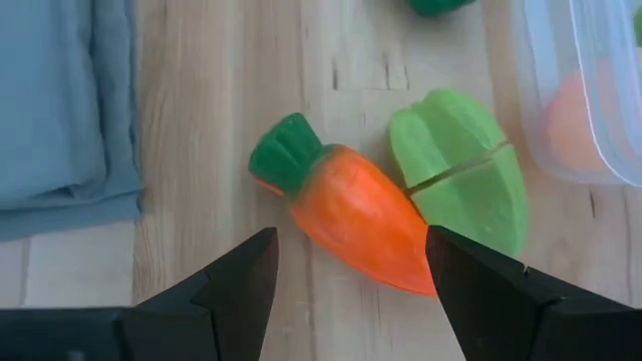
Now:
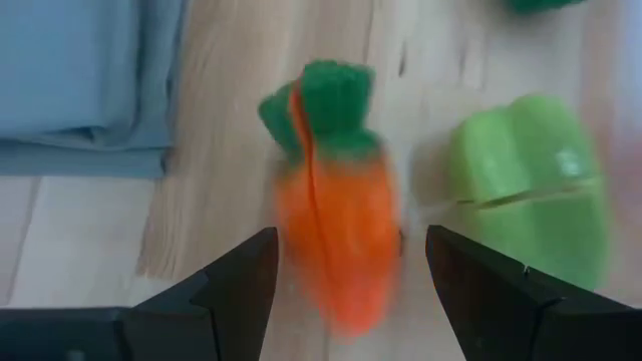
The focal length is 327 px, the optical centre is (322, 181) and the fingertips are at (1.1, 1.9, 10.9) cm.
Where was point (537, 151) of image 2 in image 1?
[449, 136]
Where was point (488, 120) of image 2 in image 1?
[407, 117]
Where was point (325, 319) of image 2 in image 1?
[310, 316]
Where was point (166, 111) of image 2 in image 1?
[132, 158]
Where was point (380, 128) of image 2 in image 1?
[329, 139]
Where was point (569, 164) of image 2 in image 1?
[481, 141]
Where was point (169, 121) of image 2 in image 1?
[136, 165]
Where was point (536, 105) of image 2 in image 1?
[443, 98]
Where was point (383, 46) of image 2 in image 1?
[315, 68]
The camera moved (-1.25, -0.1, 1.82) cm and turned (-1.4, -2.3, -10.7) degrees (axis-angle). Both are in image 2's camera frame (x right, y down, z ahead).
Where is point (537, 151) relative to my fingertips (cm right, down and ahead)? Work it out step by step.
In image 1: (449, 136)
Lens distortion: small
Corrected for the turn = (449, 136) rotated by (1.4, 2.3, 10.7) degrees = (472, 153)
Parallax in x = 472 − 537 = -65 px
Pixels from centre = 472 − 322 = 150 px
Depth = (focal length × move right − pixels from centre × move ahead) / parallax = (327 × (-1.25) − 150 × 1.82) / (-65) = (-408.75 − 273) / (-65) = -681.75 / (-65) = 10.5 cm
Right of the camera = (x − centre x) × depth / focal length = (537 − 322) × 10.5 / 327 = 6.9 cm
Down from the camera = (y − centre y) × depth / focal length = (151 − 181) × 10.5 / 327 = -1.0 cm
From the fingertips = (right, down, depth) − fingertips = (6.9, -1.0, 10.5) − (1.1, 1.9, 10.9) = (5.8, -2.9, -0.4) cm
Is that point where the fingertips would close? no
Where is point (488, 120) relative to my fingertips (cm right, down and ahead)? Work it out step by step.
In image 1: (407, 117)
Lens distortion: small
Corrected for the turn = (407, 117) rotated by (1.4, 2.3, 10.7) degrees = (433, 126)
Parallax in x = 433 − 488 = -55 px
Pixels from centre = 433 − 322 = 111 px
Depth = (focal length × move right − pixels from centre × move ahead) / parallax = (327 × (-1.25) − 111 × 1.82) / (-55) = (-408.75 − 202.02) / (-55) = -610.77 / (-55) = 11.1 cm
Right of the camera = (x − centre x) × depth / focal length = (488 − 322) × 11.1 / 327 = 5.6 cm
Down from the camera = (y − centre y) × depth / focal length = (120 − 181) × 11.1 / 327 = -2.1 cm
From the fingertips = (right, down, depth) − fingertips = (5.6, -2.1, 11.1) − (1.1, 1.9, 10.9) = (4.5, -4.0, 0.2) cm
Is that point where the fingertips would close? no
